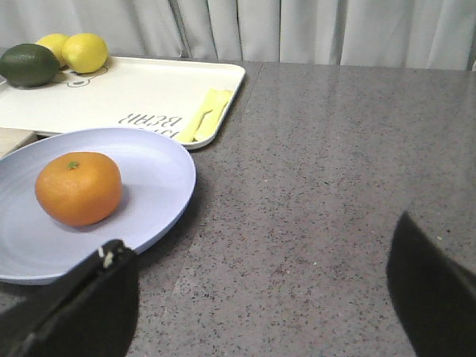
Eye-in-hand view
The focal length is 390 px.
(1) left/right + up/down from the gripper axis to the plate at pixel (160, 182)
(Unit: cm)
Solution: 10.6 cm to the left, then 10.6 cm down
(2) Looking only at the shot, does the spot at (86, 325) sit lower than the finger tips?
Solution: yes
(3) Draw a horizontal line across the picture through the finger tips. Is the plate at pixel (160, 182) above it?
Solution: yes
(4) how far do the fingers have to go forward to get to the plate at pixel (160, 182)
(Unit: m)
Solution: 0.293 m
